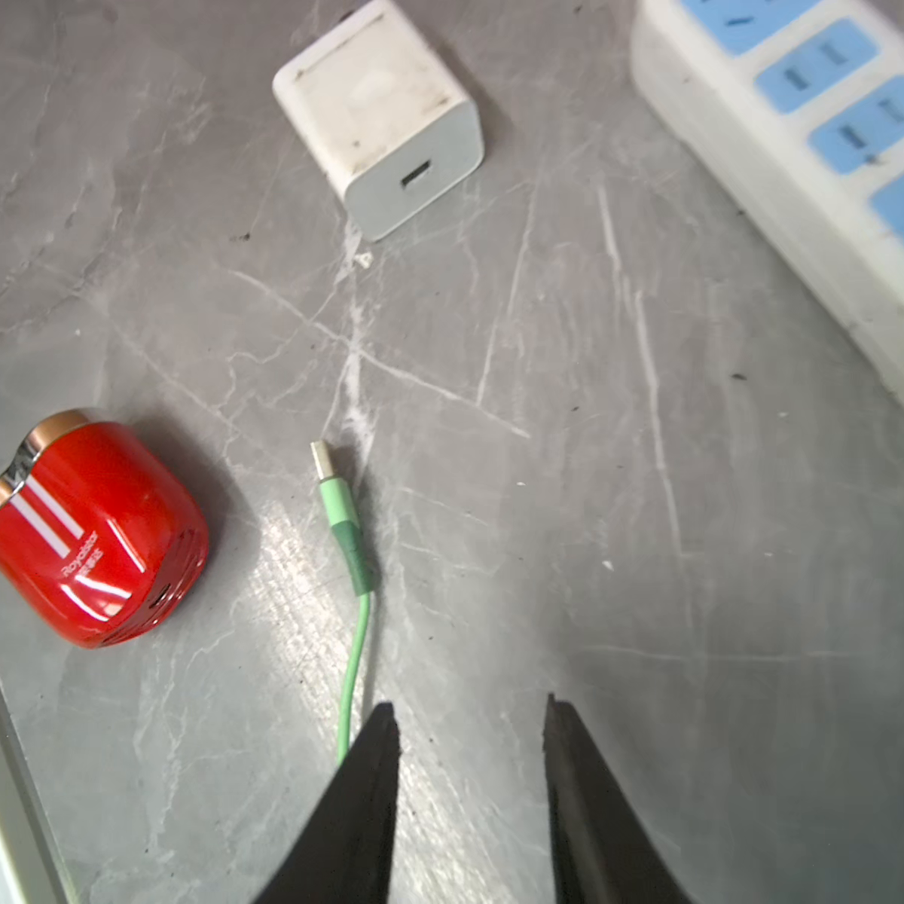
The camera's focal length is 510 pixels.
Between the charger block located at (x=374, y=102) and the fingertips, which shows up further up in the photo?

the charger block located at (x=374, y=102)

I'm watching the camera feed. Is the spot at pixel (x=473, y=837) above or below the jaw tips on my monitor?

below

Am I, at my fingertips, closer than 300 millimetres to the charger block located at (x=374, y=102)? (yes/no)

yes

